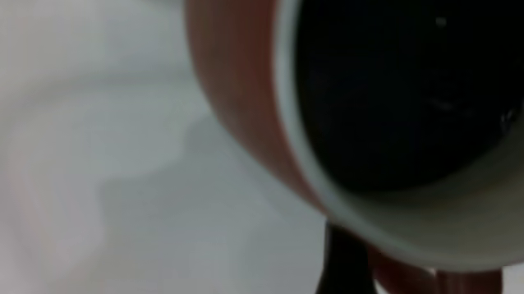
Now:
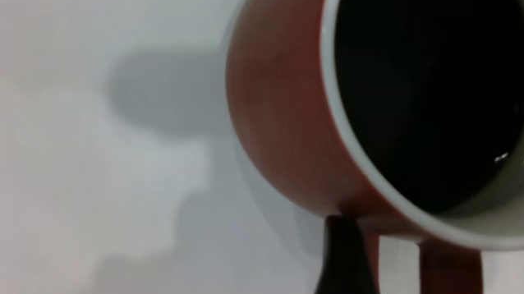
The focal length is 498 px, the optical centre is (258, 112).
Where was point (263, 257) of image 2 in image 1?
out of view
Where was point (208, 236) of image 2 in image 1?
out of view
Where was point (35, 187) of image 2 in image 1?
out of view
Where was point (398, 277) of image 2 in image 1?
out of view
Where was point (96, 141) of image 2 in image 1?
out of view
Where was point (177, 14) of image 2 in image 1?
out of view
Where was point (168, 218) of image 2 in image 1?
out of view
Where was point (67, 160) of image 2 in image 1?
out of view
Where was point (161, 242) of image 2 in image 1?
out of view
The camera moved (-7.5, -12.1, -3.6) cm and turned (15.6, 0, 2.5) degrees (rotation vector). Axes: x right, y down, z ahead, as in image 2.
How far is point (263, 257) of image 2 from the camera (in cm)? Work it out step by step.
Same point in image 1: out of view, so can't triangulate
Depth ≈ 18.9 cm
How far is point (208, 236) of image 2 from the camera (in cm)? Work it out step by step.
Same point in image 1: out of view, so can't triangulate
Depth ≈ 18.4 cm
